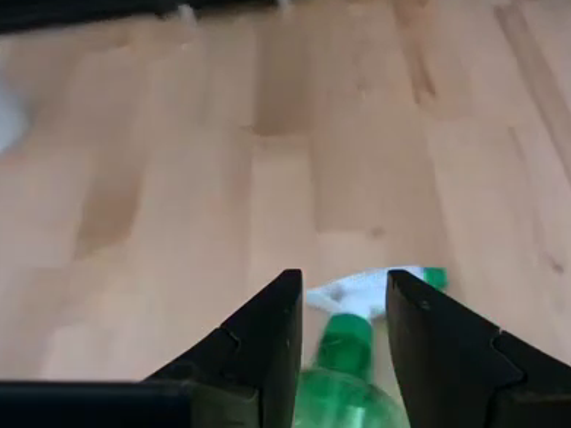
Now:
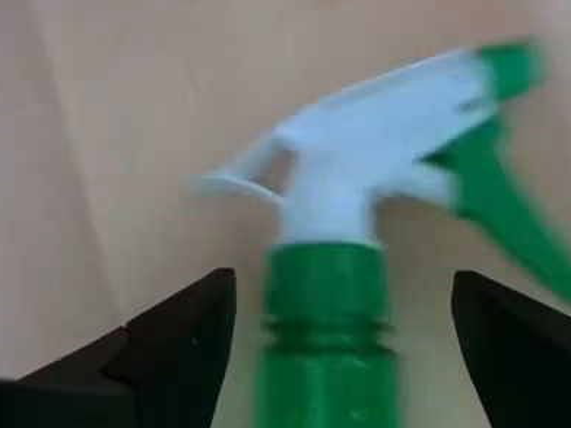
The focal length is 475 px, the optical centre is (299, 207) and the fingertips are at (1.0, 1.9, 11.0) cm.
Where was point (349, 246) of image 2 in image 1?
[358, 318]
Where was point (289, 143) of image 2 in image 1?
[342, 286]
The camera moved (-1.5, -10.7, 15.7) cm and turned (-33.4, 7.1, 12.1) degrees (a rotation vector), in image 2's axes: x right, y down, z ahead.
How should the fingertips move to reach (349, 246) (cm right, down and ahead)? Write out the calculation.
Match in image 1: (358, 318)
Lens distortion: small
Corrected for the turn = (358, 318) rotated by (33.4, -7.1, -12.1) degrees = (291, 25)
Shift in y = 25 - 246 = -221 px
Pixels from centre = 25 - 207 = -182 px
Depth = (focal length * move down - pixels from centre * move ahead) / shift = (475 * (-10.7) - (-182) * 15.7) / (-221) = (-5082.5 - (-2857.4)) / (-221) = -2225.1 / (-221) = 10.1 cm
Right of the camera = (x - centre x) * depth / focal length = (349 - 299) * 10.1 / 475 = 1.1 cm
Down from the camera = (y - centre y) * depth / focal length = (246 - 207) * 10.1 / 475 = 0.8 cm
Offset = (right, down, depth) - fingertips = (1.1, 0.8, 10.1) - (1.0, 1.9, 11.0) = (0.1, -1.1, -0.9) cm
Would closing now pinch that exact spot? maybe
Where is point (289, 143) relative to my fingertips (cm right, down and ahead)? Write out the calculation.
Match in image 1: (342, 286)
Lens distortion: small
Corrected for the turn = (342, 286) rotated by (33.4, -7.1, -12.1) degrees = (268, -7)
Shift in y = -7 - 143 = -150 px
Pixels from centre = -7 - 207 = -214 px
Depth = (focal length * move down - pixels from centre * move ahead) / shift = (475 * (-10.7) - (-214) * 15.7) / (-150) = (-5082.5 - (-3359.8)) / (-150) = -1722.7 / (-150) = 11.5 cm
Right of the camera = (x - centre x) * depth / focal length = (289 - 299) * 11.5 / 475 = -0.2 cm
Down from the camera = (y - centre y) * depth / focal length = (143 - 207) * 11.5 / 475 = -1.5 cm
Offset = (right, down, depth) - fingertips = (-0.2, -1.5, 11.5) - (1.0, 1.9, 11.0) = (-1.2, -3.4, 0.5) cm
Would closing now pinch that exact spot? no
